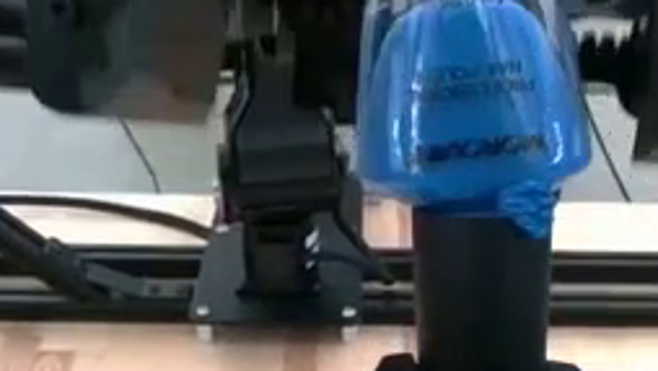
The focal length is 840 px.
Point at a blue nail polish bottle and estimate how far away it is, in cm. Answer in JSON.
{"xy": [470, 79], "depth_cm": 8.1}
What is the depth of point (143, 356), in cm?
59.7
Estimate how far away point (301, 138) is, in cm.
54.1
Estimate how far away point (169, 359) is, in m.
0.595
